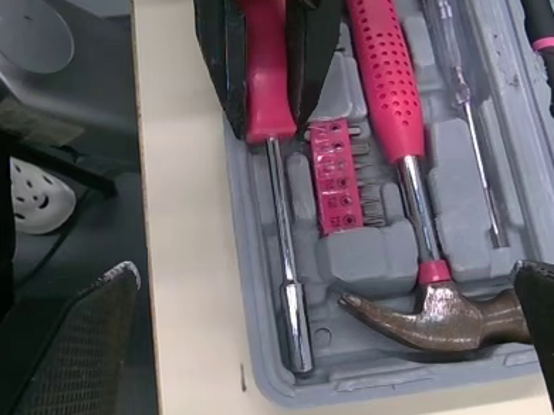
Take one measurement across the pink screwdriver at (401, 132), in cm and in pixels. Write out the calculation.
Actual span ≈ 1.8 cm
Endpoints: (379, 138), (423, 128)
Apparent span = sqrt((423 - 379)^2 + (138 - 128)^2) = 45 px
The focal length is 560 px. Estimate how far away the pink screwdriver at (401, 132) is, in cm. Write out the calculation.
Distance = focal length * actual span / apparent span = 560 * 1.8 / 45 = 22.4 cm
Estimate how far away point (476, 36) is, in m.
0.233
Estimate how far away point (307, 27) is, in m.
0.186
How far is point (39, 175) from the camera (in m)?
0.929
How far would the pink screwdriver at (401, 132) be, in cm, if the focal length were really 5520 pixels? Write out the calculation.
Distance = focal length * actual span / apparent span = 5520 * 1.8 / 45 = 220.8 cm
